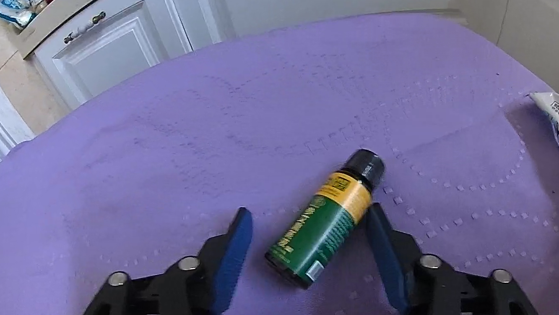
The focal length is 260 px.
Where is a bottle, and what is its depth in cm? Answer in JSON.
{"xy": [305, 248], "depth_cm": 9.4}
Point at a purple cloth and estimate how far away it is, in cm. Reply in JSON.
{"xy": [149, 170], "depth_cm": 15.4}
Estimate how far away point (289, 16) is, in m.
0.479
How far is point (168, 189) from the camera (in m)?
0.143
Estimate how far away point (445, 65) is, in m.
0.190
